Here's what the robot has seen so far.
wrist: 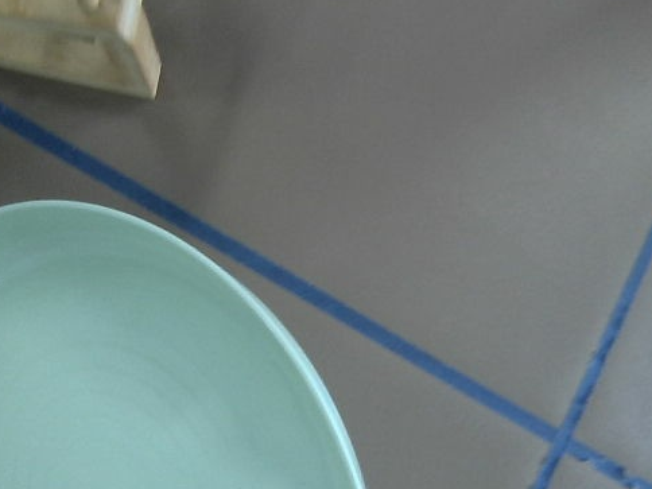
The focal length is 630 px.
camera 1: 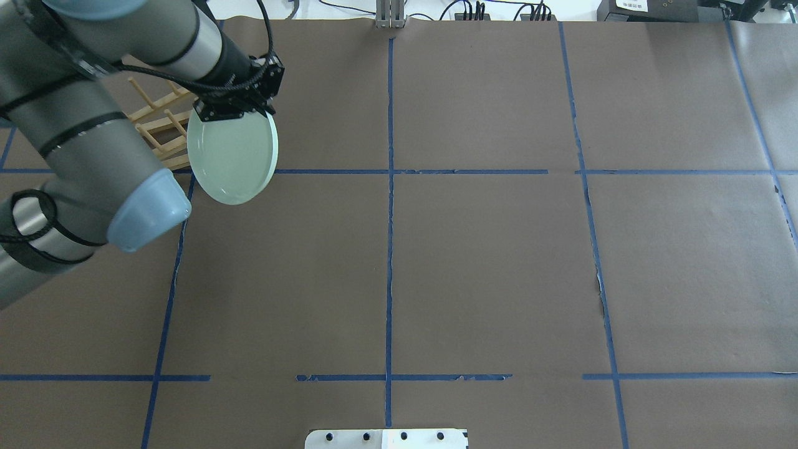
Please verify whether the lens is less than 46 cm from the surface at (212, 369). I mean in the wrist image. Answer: yes
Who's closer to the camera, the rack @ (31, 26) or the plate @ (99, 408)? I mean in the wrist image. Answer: The plate is the nearer one.
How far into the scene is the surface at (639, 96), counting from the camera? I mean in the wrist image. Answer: Looks like 37.4 cm.
